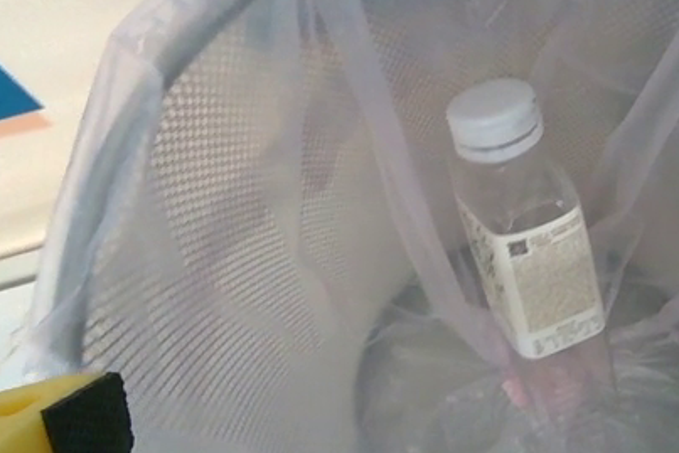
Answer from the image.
Which half of a mirrored copy of this photo contains the part of the bin at pixel x=191, y=207, left or right?
Right.

If the bin at pixel x=191, y=207 must end up exactly halfway across the photo, which way does it travel, left or right?
Right.

